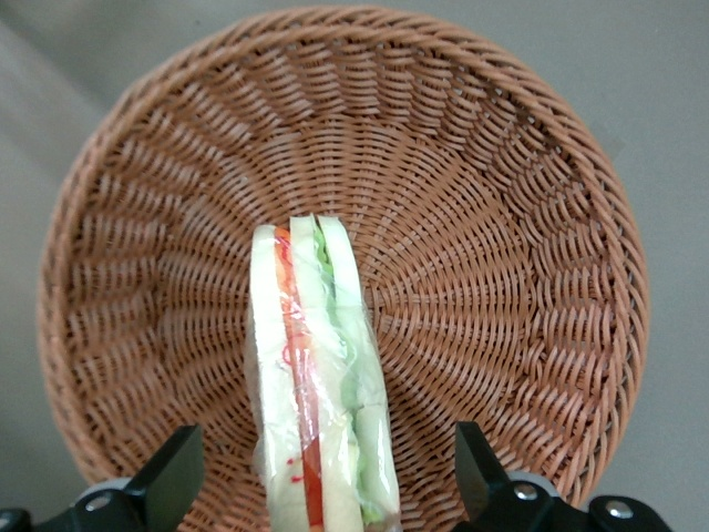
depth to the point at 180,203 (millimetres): 244
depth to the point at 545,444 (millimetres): 221
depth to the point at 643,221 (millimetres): 261
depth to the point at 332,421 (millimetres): 152
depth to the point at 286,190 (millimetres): 244
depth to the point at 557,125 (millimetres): 197
